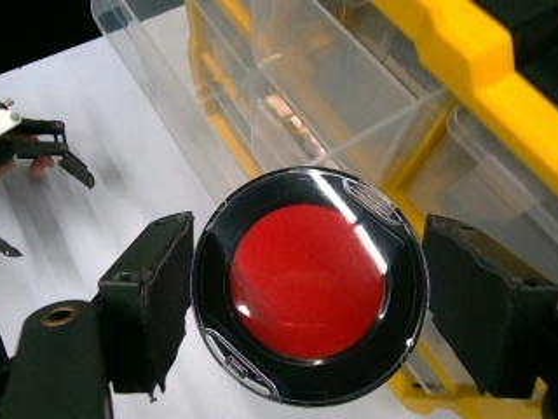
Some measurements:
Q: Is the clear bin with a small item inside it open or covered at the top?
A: Open
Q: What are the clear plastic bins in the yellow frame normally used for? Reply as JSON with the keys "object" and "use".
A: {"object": "clear plastic bins", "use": "storing and sorting small items"}
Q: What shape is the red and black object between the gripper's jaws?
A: It is round and looks like a disc.
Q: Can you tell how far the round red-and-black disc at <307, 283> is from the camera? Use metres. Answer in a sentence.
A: The image puts the round red-and-black disc at <307, 283> at a depth of 0.082 m.
